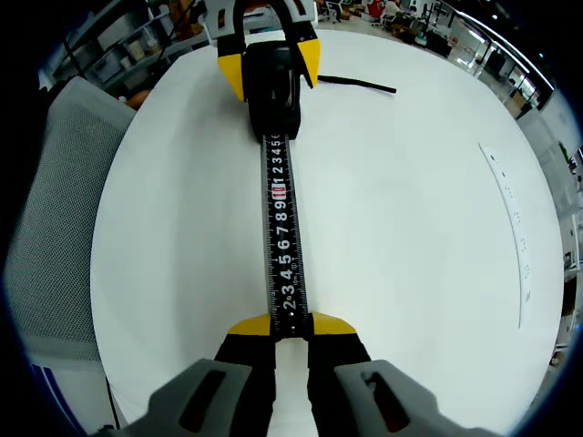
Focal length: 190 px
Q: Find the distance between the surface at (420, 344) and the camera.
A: 0.110 metres
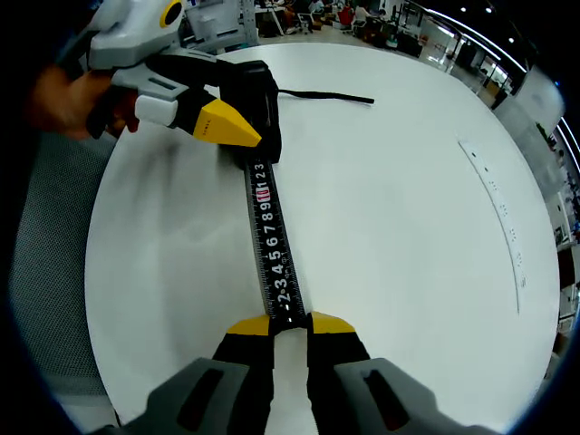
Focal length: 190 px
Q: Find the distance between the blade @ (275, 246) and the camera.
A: 0.122 metres
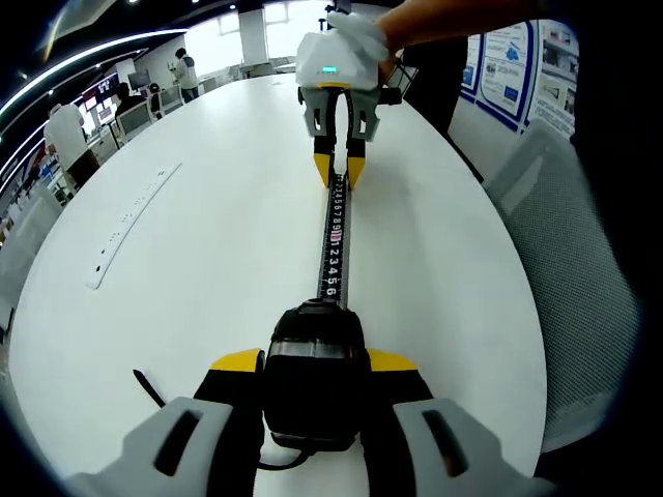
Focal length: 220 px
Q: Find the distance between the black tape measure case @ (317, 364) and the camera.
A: 0.078 metres
